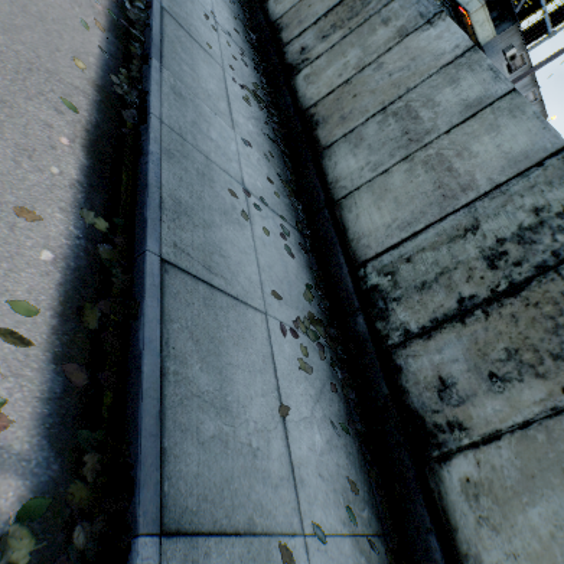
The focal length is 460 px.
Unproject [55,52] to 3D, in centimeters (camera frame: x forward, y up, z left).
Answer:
(417, 213, 208)

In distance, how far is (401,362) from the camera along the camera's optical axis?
5.23 m

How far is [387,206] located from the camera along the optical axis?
6162 mm

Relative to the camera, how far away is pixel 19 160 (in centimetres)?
326

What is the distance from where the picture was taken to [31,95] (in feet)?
12.0

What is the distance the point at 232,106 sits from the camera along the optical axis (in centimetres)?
688

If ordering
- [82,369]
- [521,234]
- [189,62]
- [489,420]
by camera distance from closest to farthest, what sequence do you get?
[82,369] → [489,420] → [521,234] → [189,62]

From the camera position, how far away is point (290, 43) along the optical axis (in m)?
9.40

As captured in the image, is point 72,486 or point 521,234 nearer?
point 72,486

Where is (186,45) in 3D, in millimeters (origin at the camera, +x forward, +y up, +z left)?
(6507, 3494, 1384)

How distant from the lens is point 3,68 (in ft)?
11.6

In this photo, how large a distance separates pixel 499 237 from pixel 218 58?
17.7 feet

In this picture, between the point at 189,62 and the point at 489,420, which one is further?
the point at 189,62

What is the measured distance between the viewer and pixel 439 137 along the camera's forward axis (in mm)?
6057

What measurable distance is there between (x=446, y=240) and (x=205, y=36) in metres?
5.30

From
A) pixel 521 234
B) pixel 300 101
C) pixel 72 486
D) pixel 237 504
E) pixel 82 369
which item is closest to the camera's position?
pixel 72 486

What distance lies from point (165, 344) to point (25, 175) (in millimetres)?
1515

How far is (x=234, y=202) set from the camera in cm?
528

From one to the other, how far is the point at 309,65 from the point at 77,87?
18.5 ft

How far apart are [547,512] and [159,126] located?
16.4 ft

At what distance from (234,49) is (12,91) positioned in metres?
6.01

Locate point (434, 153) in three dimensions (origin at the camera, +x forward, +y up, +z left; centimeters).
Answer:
(601, 177, -210)

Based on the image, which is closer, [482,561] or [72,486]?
[72,486]
